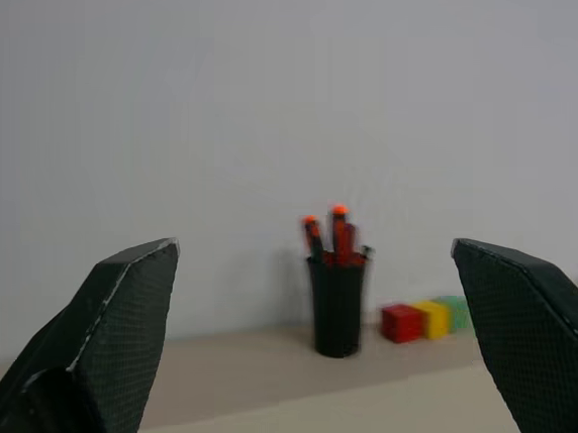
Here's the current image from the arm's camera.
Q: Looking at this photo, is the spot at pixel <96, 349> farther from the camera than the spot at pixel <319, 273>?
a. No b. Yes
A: a
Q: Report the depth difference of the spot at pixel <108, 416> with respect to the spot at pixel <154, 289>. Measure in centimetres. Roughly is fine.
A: -2 centimetres
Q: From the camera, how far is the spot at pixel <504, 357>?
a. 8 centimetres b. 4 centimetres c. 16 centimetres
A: a
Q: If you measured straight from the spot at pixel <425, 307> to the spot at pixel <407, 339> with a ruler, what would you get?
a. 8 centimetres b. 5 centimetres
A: b
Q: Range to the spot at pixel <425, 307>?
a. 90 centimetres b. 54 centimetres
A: b
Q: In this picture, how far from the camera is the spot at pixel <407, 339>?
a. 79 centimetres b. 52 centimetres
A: b
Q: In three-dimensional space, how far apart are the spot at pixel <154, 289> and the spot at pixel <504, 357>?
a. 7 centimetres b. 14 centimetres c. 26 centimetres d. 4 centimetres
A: a
